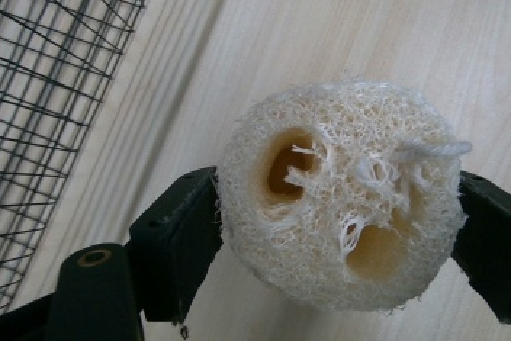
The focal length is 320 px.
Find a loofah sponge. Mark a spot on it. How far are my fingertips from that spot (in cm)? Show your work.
Where the fingertips would meet: at (327, 188), depth ≈ 11.4 cm
Loofah sponge: at (344, 218), depth ≈ 7.9 cm
Forward = object depth - fingertip depth = 7.9 - 11.4 = -3.5 cm
Right of the fingertips ≈ 0.2 cm
Down from the fingertips ≈ 0.5 cm
Total distance = √(forward² + right² + down²) = √((-3.5)² + 0.2² + 0.5²) = 3.5 cm
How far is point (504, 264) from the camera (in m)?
0.072
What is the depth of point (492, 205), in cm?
7.6
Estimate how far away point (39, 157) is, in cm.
15.5
